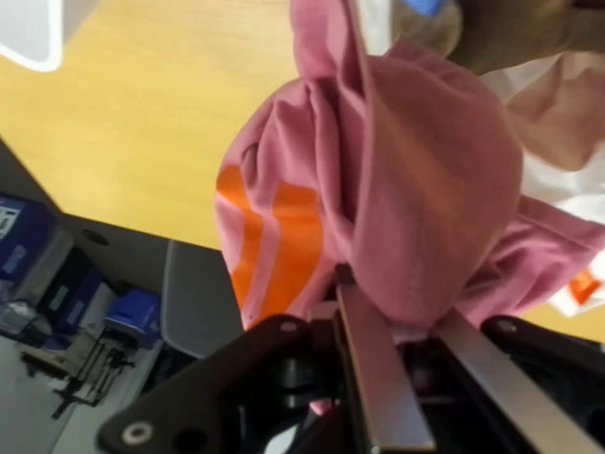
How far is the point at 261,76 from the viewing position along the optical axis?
1.465ft

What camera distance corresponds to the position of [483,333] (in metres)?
0.12

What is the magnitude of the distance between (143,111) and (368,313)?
50.1 cm

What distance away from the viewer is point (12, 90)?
58.7cm

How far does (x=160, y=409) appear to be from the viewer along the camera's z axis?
83 millimetres

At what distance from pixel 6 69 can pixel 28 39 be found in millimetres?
352

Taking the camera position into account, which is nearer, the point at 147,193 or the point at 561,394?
the point at 561,394

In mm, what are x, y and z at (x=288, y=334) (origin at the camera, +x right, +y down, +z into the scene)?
(-4, 26, 113)

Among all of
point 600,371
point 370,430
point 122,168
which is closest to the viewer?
point 370,430

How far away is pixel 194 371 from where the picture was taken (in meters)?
0.10

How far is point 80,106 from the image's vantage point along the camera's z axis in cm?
57.5

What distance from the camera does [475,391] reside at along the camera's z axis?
94 mm

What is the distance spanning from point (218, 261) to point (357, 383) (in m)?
0.77

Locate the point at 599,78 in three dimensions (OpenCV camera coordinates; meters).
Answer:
(0.210, -0.105, 0.338)

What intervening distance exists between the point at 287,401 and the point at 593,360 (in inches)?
2.89

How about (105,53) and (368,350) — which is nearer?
(368,350)

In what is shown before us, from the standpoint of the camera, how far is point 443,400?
99 millimetres
